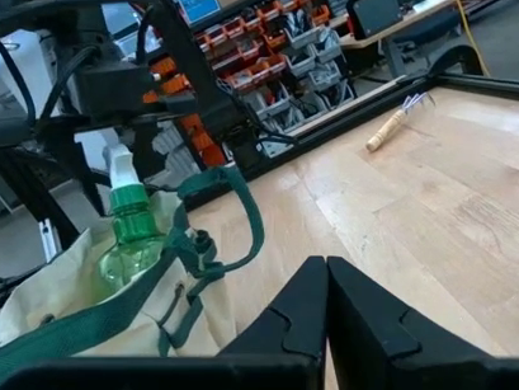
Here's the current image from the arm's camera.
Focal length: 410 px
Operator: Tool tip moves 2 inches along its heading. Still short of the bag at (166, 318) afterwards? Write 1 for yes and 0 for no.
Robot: 1
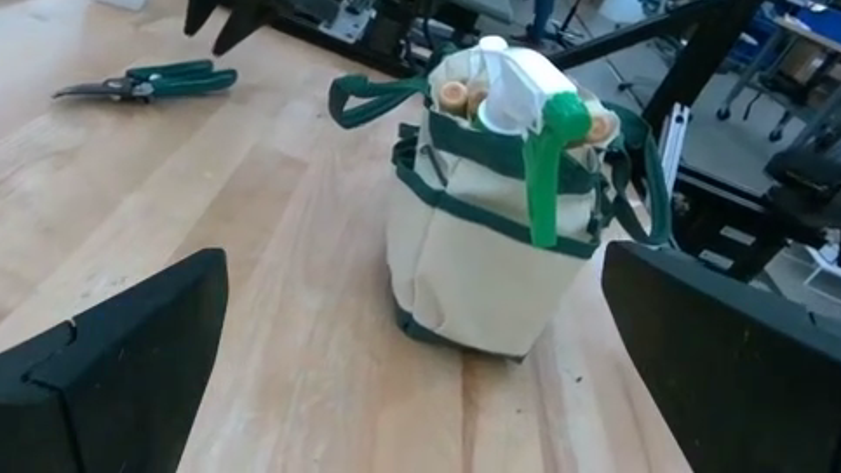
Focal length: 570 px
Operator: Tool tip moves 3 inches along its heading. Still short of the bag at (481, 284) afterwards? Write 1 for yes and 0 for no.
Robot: 1
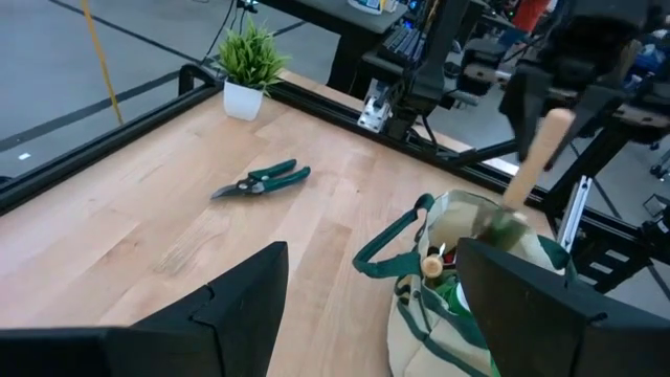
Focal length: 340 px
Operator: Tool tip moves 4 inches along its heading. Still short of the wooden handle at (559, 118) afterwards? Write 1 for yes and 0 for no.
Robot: 1
